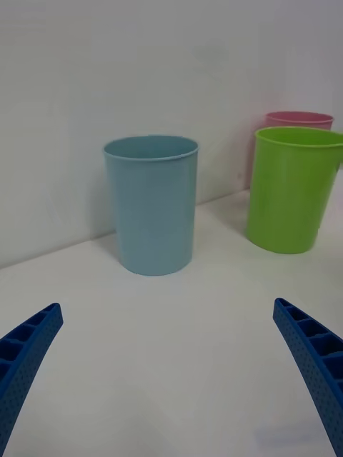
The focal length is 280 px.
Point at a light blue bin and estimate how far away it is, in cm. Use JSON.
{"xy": [151, 207], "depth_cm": 44.4}
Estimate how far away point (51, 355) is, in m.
0.381
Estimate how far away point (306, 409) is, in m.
0.307
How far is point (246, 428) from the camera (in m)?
0.291
